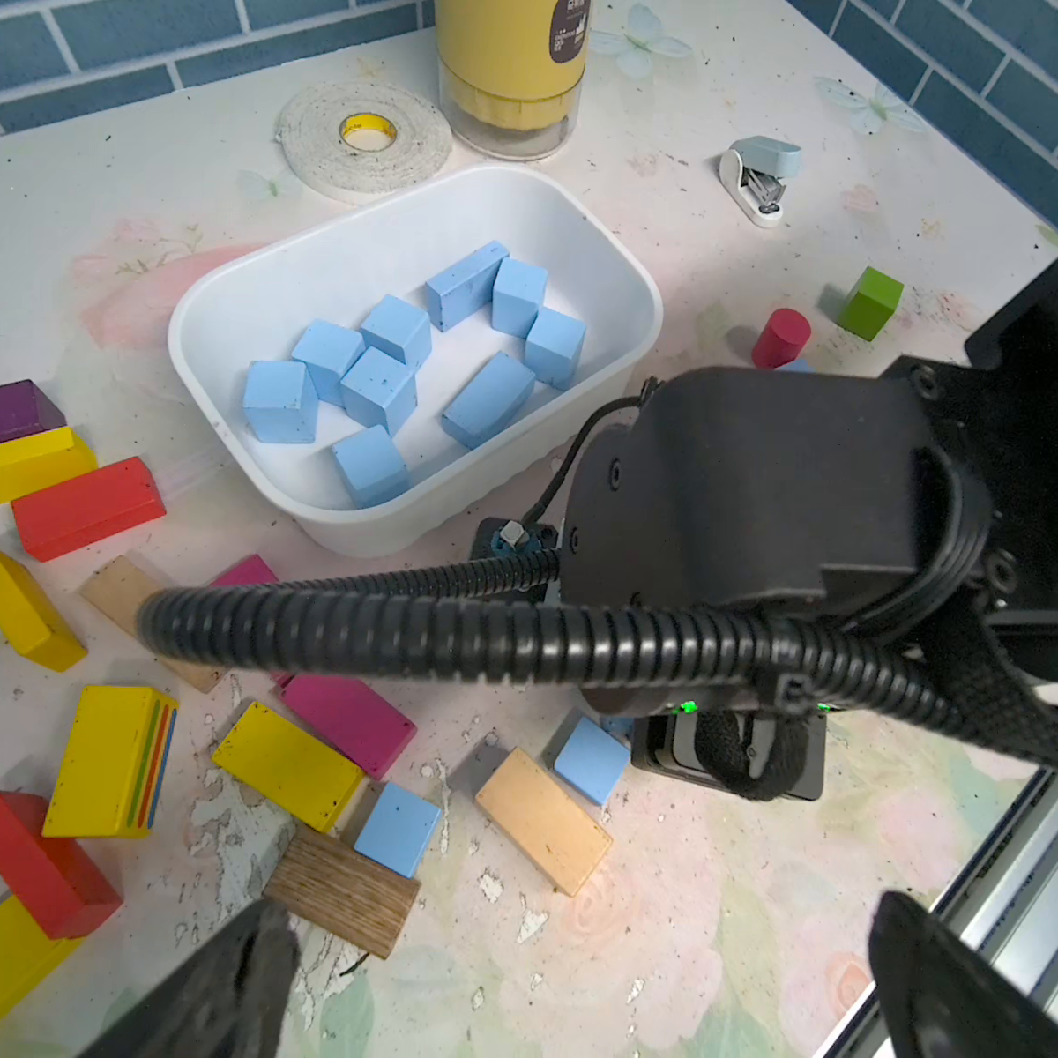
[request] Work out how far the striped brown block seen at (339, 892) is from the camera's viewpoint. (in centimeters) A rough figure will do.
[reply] About 25 centimeters.
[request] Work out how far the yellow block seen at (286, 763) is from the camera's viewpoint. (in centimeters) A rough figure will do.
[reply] About 27 centimeters.
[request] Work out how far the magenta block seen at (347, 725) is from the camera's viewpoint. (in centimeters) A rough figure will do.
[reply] About 28 centimeters.
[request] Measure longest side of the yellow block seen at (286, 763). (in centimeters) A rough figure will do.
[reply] Best guess, 6 centimeters.
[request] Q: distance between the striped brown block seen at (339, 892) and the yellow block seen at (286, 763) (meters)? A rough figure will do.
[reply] Estimated: 0.06 meters.
